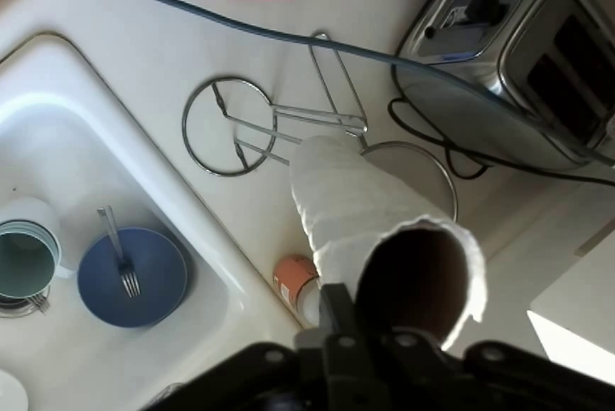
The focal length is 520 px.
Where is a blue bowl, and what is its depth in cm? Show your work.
Position in the image: (127, 312)
Opposite edges: (77, 277), (187, 277)
Size in pixels = 187 − 77 = 110 px
Actual size ≈ 16.9 cm
Distance = focal length × actual size ÷ size in pixels = 520 × 16.9 ÷ 110 = 79.9 cm
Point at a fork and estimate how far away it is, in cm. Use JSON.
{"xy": [124, 266], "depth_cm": 84.4}
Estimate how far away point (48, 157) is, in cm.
78.0
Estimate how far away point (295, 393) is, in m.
0.121
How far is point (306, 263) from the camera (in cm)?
73.2
